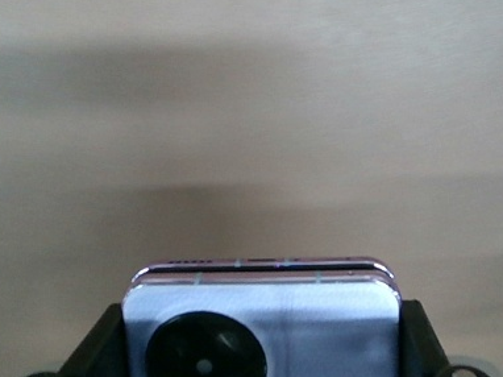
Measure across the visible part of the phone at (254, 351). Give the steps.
Real size ~ 7.2 cm
Edge pixels: (128, 351), (398, 351)
Size in pixels = 398 - 128 = 270 px
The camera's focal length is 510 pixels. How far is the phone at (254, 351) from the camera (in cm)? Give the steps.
Depth = focal length * real size / size in pixels = 510 * 7.2 / 270 = 13.6 cm
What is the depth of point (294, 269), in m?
0.14
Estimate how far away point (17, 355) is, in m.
0.27
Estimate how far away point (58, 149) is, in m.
0.25
